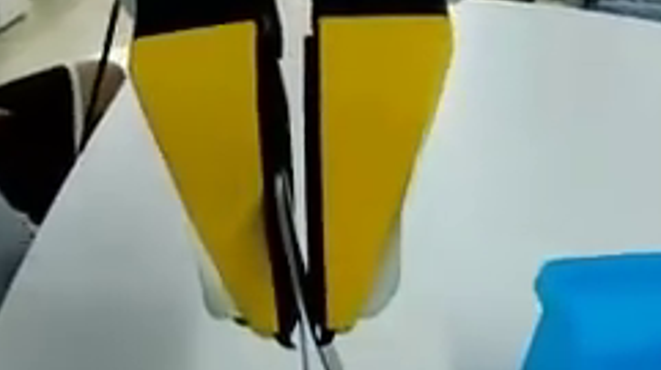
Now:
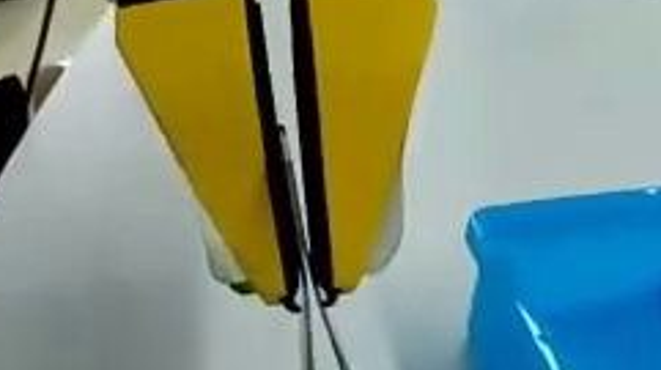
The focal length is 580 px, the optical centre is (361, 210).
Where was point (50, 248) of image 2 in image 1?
[120, 255]
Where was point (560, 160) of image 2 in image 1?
[609, 209]
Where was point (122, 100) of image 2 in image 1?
hidden
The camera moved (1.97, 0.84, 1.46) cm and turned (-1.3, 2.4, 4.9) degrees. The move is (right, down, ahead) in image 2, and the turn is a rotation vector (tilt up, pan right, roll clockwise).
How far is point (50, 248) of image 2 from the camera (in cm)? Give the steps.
Match in image 1: (120, 255)
Lens distortion: too large to triangulate
Estimated depth ≈ 24.1 cm
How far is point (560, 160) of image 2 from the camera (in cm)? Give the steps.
Match in image 1: (609, 209)
Lens distortion: too large to triangulate
Estimated depth ≈ 31.2 cm
